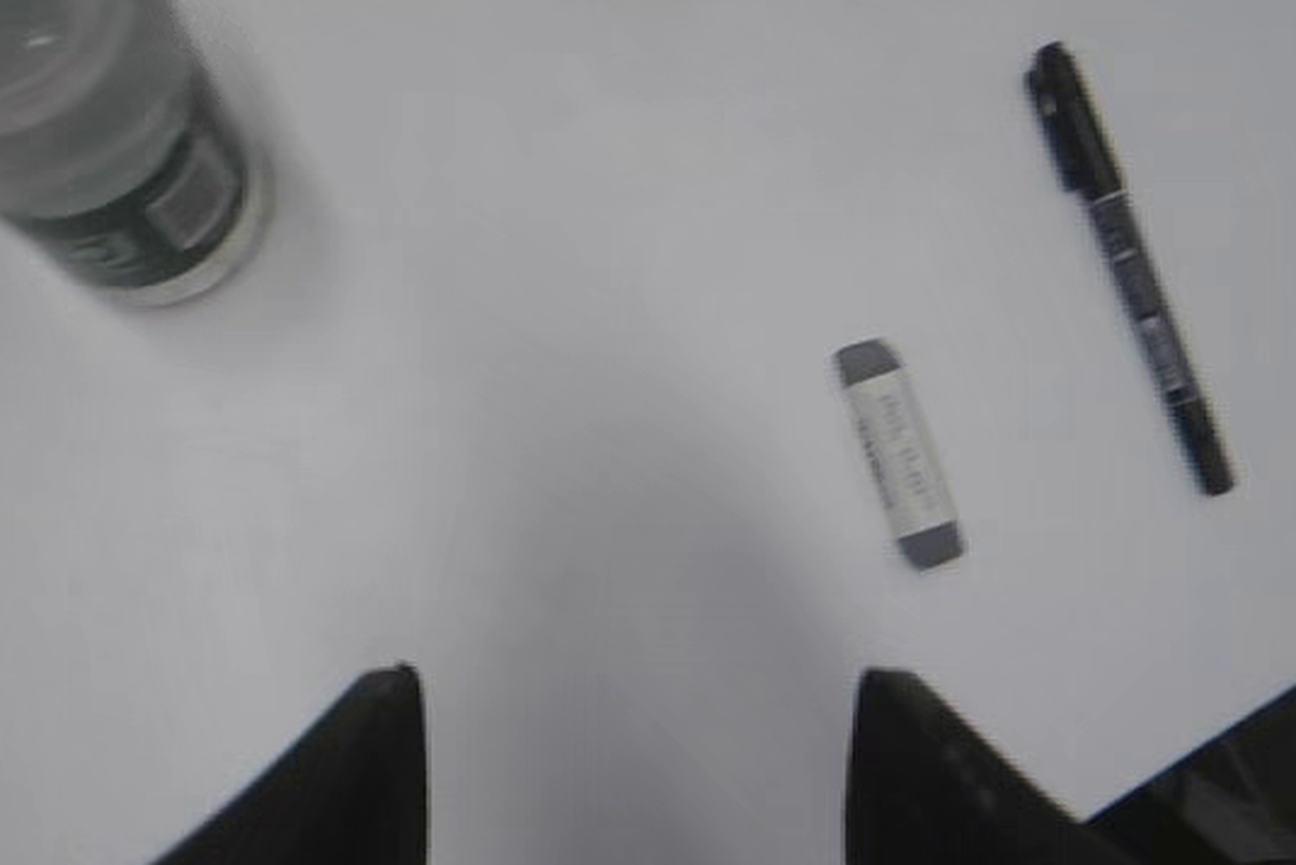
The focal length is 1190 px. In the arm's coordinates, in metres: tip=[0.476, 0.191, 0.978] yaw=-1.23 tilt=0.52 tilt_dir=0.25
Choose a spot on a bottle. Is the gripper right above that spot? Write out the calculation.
Bottle: at (10, 32)
Spot straight below the gripper: (580, 682)
Offset right in the image ≈ -0.106 m
Offset up in the image ≈ 0.117 m
Image right, in the arm's axes = (cos(yaw), sin(yaw)) = (cos(-1.23), sin(-1.23)) = (0.334, -0.942)
Image up, in the arm's axes = (-sin(yaw), cos(yaw)) = (0.942, 0.334)
Move = offset right * image right + offset up * image up = -0.106 * (0.334, -0.942) + 0.117 * (0.942, 0.334) = (0.075, 0.139) m
New position = tip + move = (0.476, 0.191) + (0.075, 0.139) = (0.551, 0.330) m
Distance to move = sqrt(0.075^2 + 0.139^2) = 0.158 m
Lined up (within 0.02 m)? 0.158 >= 0.02, so no
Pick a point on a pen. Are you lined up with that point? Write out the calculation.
Pen: at (1081, 151)
Spot straight below the gripper: (580, 682)
Offset right in the image ≈ 0.142 m
Offset up in the image ≈ 0.152 m
Image right, in the arm's axes = (cos(yaw), sin(yaw)) = (cos(-1.23), sin(-1.23)) = (0.334, -0.942)
Image up, in the arm's axes = (-sin(yaw), cos(yaw)) = (0.942, 0.334)
Move = offset right * image right + offset up * image up = 0.142 * (0.334, -0.942) + 0.152 * (0.942, 0.334) = (0.191, -0.083) m
New position = tip + move = (0.476, 0.191) + (0.191, -0.083) = (0.667, 0.108) m
Distance to move = sqrt(0.191^2 + (-0.083)^2) = 0.208 m
Lined up (within 0.02 m)? 0.208 >= 0.02, so no
